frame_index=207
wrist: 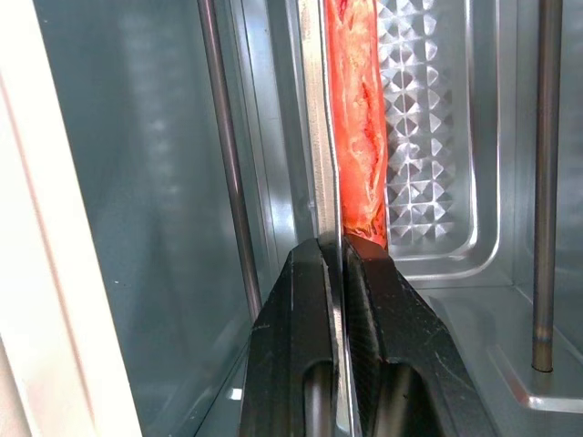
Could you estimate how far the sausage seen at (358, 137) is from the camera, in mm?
94

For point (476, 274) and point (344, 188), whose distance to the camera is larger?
point (476, 274)

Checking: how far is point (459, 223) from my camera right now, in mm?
295

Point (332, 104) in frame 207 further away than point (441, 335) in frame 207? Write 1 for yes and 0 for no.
1

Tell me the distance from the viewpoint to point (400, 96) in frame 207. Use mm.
279

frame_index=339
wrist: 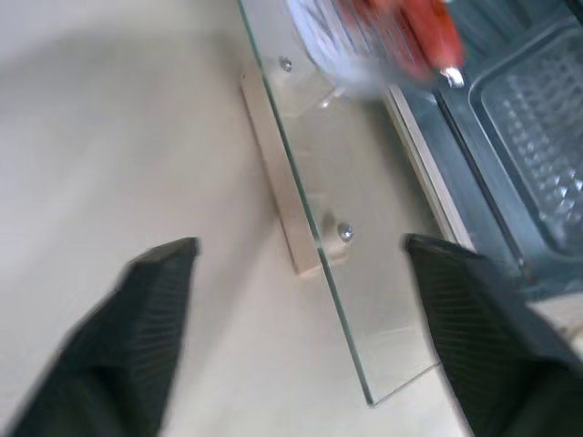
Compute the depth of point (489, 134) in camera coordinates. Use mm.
342

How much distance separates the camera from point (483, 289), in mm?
67

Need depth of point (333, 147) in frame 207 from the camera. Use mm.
83

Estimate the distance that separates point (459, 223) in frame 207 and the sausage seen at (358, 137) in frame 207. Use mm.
237

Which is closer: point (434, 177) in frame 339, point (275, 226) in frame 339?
point (275, 226) in frame 339

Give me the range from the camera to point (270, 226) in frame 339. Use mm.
205

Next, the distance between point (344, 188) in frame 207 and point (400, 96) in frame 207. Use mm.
215

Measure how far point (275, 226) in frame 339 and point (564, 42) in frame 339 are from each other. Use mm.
315

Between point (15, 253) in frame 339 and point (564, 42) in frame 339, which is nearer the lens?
point (15, 253) in frame 339

